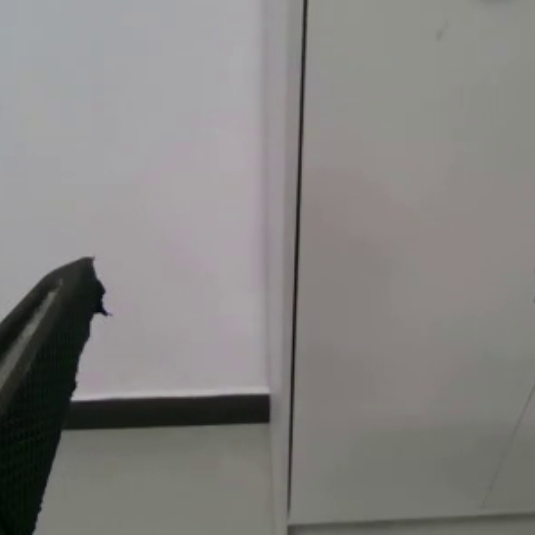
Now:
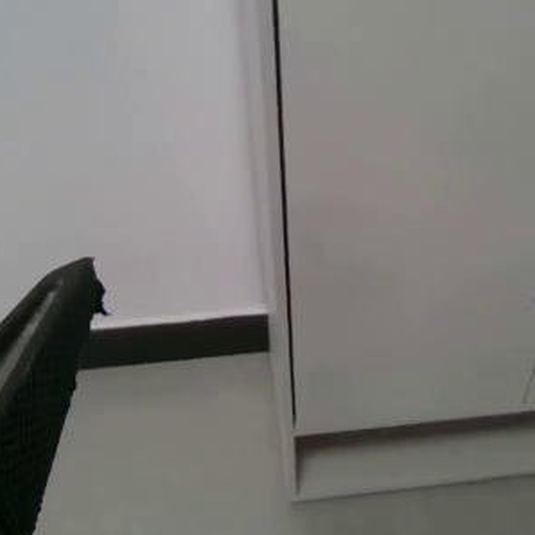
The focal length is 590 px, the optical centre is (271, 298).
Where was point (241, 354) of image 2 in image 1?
[244, 424]
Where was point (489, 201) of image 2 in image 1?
[459, 380]
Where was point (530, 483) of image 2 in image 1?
out of view
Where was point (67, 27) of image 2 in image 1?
[120, 172]
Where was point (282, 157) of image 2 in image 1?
[298, 349]
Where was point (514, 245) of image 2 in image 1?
[477, 407]
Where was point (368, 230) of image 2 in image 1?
[361, 396]
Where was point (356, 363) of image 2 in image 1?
[343, 478]
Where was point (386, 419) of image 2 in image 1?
[364, 515]
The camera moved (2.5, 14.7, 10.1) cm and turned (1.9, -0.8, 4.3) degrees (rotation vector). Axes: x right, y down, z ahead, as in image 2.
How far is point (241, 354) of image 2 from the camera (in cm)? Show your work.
Match in image 1: (244, 424)
Lens distortion: small
Without the rotation = (244, 424) rotated by (-1.9, 0.8, -4.3) degrees = (262, 446)
Disparity in y = 446 − 354 = 92 px
Pixels from centre = 446 − 298 = 148 px
Depth = (focal length × move down − pixels from centre × move ahead) / disparity = (590 × 14.7 − 148 × 10.1) / 92 = (8673 − 1494.8) / 92 = 7178.2 / 92 = 78.0 cm
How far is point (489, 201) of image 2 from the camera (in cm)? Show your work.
Match in image 1: (459, 380)
Lens distortion: small
Without the rotation = (459, 380) rotated by (-1.9, 0.8, -4.3) degrees = (475, 386)
Disparity in y = 386 − 201 = 185 px
Pixels from centre = 386 − 298 = 88 px
Depth = (focal length × move down − pixels from centre × move ahead) / disparity = (590 × 14.7 − 88 × 10.1) / 185 = (8673 − 888.8) / 185 = 7784.2 / 185 = 42.1 cm
